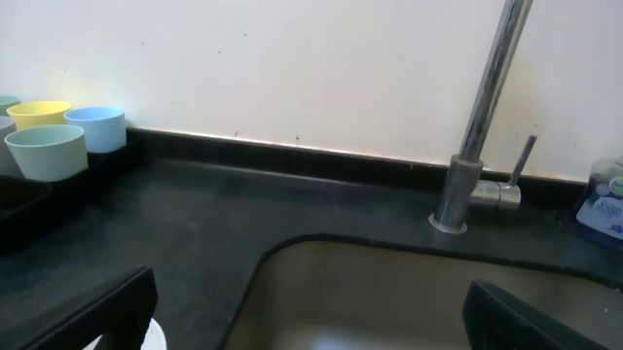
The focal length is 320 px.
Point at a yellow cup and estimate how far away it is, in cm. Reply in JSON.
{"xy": [31, 115], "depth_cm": 45.4}
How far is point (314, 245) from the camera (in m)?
0.388
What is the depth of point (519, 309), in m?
0.075
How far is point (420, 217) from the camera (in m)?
0.440
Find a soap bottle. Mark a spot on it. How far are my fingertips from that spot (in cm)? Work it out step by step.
Where the fingertips would meet: pixel (310, 276), depth ≈ 9.9 cm
Soap bottle: pixel (596, 218), depth ≈ 41.1 cm
Ahead = object depth - fingertip depth = 41.1 - 9.9 = 31.2 cm
Right of the fingertips ≈ 37.2 cm
Down from the fingertips ≈ 2.2 cm
Straight-line distance = sqrt(ahead^2 + right^2 + down^2) = sqrt(31.2^2 + 37.2^2 + 2.2^2) = 48.6 cm
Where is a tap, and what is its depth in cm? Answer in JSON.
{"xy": [468, 190], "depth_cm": 38.3}
